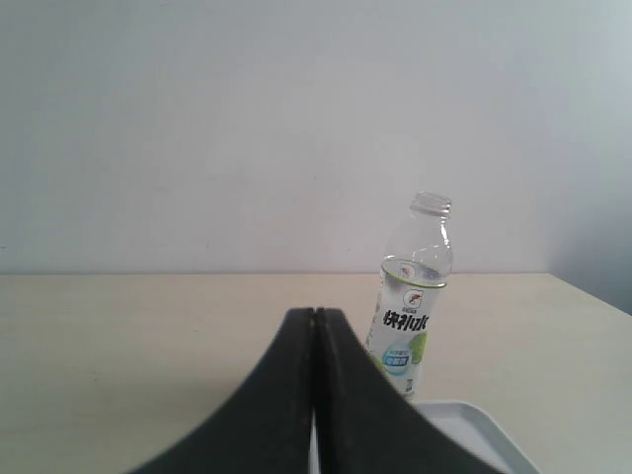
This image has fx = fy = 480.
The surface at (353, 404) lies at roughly 3 inches from the camera.
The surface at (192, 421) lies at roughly 17 inches from the camera.
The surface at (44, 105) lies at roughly 22 inches from the camera.
